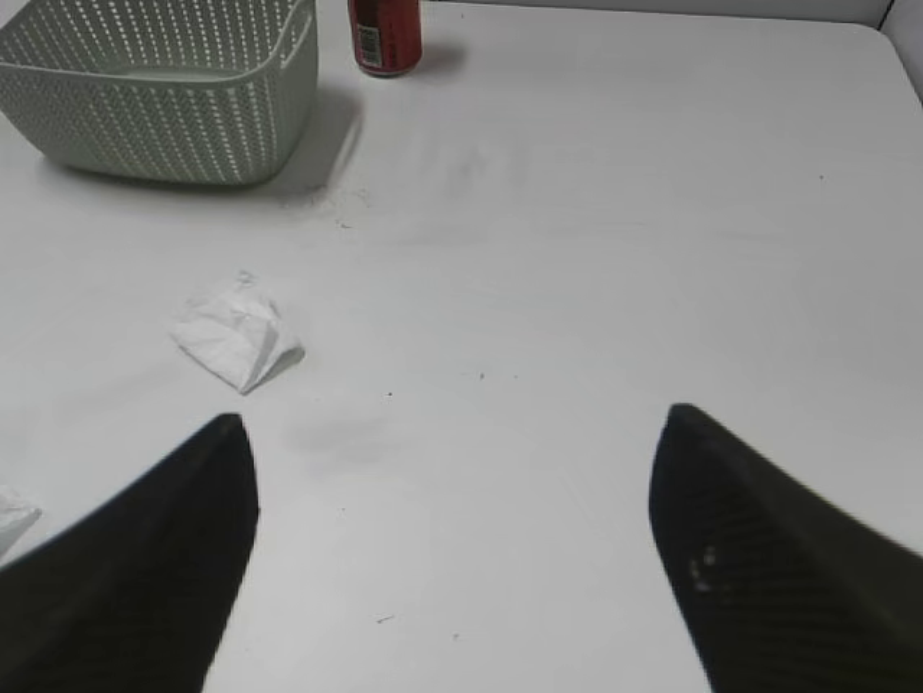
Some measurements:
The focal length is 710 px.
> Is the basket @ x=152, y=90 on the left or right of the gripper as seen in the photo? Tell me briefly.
From what I can see, left.
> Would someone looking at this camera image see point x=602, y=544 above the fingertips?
No.
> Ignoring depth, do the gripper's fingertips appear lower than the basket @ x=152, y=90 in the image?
Yes.
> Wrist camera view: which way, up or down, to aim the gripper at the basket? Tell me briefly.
Up, in its own frame.
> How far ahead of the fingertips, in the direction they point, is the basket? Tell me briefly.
Around 32.1 centimeters to go.
